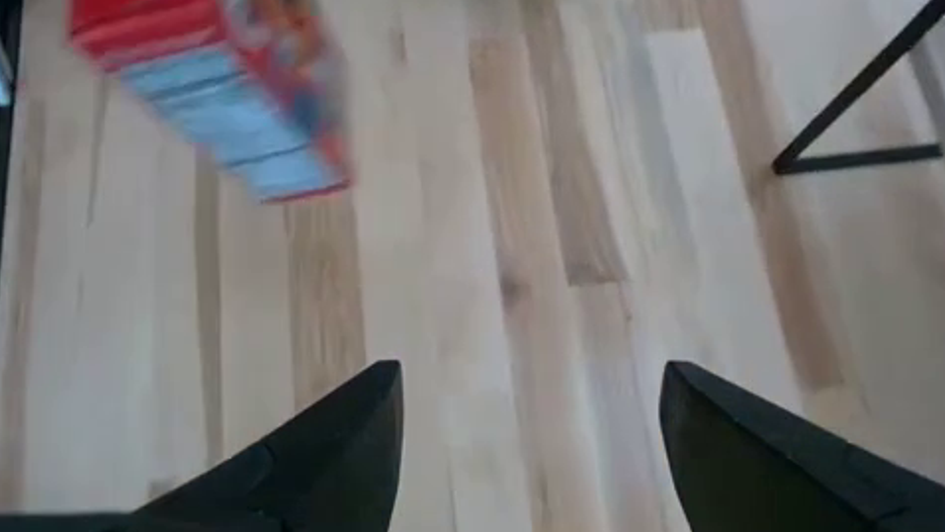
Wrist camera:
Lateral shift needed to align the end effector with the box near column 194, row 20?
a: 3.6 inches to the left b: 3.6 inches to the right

a

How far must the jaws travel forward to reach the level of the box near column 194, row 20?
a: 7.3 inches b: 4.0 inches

b

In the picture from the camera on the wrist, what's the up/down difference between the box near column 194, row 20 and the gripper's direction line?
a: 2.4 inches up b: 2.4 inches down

a

